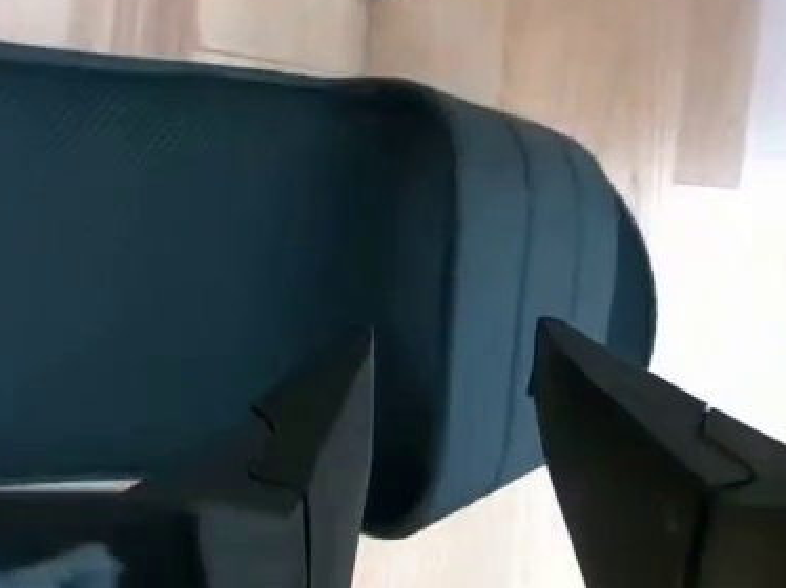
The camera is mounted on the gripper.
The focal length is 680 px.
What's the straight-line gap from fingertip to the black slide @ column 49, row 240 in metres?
0.073 metres.
